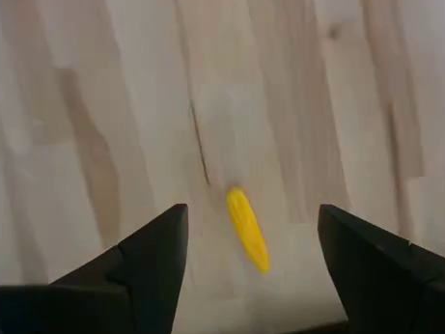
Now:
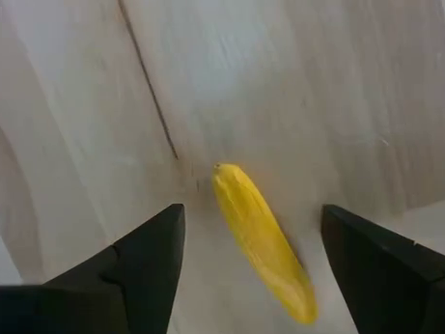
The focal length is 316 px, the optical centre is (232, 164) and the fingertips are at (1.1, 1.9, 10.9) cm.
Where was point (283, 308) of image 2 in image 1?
[254, 265]
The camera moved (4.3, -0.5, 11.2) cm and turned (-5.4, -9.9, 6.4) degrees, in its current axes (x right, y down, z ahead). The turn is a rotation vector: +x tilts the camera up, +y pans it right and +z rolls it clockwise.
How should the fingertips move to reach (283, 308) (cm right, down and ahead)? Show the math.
In image 1: (254, 265)
Lens distortion: small
Corrected for the turn = (254, 265) rotated by (5.4, 9.9, -6.4) degrees = (318, 229)
Shift in y = 229 - 308 = -79 px
Pixels from centre = 229 - 164 = 65 px
Depth = (focal length × move down - pixels from centre × move ahead) / shift = (316 × (-0.5) - 65 × 11.2) / (-79) = (-158 - 728) / (-79) = -886 / (-79) = 11.2 cm
Right of the camera = (x - centre x) × depth / focal length = (283 - 232) × 11.2 / 316 = 1.8 cm
Down from the camera = (y - centre y) × depth / focal length = (308 - 164) × 11.2 / 316 = 5.1 cm
From the fingertips = (right, down, depth) - fingertips = (1.8, 5.1, 11.2) - (1.1, 1.9, 10.9) = (0.7, 3.2, 0.3) cm
Is that point where the fingertips would close? no
